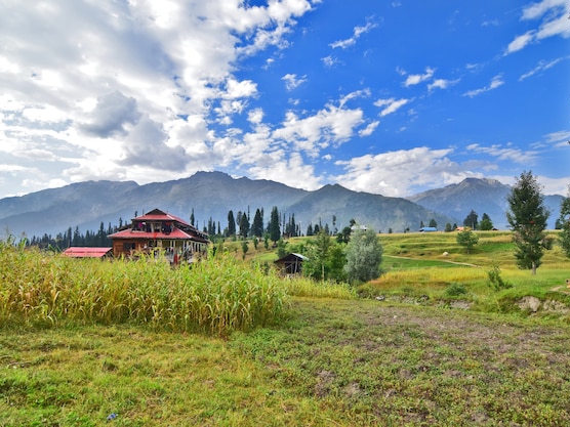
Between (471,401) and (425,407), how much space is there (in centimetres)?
49

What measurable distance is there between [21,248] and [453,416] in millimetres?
8849

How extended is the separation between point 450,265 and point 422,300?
83.4 ft

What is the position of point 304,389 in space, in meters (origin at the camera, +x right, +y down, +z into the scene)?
(0.22, 1.97, 3.56)

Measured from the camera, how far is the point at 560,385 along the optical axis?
350cm

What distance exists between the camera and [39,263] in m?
6.92

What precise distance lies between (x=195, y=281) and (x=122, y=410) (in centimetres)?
379

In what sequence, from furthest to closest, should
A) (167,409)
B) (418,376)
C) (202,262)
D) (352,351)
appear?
(202,262), (352,351), (418,376), (167,409)

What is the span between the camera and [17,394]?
10.0ft

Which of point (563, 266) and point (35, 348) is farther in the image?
point (563, 266)

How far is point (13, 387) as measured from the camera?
3.14 metres

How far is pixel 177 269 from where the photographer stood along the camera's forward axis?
24.3 ft

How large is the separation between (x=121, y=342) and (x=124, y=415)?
2356 mm

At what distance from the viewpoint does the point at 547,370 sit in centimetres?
396

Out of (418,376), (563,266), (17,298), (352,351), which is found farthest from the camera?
(563,266)

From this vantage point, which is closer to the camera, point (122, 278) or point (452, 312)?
point (122, 278)

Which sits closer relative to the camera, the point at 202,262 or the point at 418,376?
the point at 418,376

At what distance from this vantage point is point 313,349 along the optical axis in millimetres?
4846

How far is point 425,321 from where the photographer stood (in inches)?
283

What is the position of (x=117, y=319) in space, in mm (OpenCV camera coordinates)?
(-3299, 2104, 6305)

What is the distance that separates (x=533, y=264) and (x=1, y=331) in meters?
27.2

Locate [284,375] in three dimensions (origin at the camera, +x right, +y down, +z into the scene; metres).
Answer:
(-0.01, 2.01, 3.94)

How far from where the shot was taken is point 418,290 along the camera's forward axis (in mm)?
19277
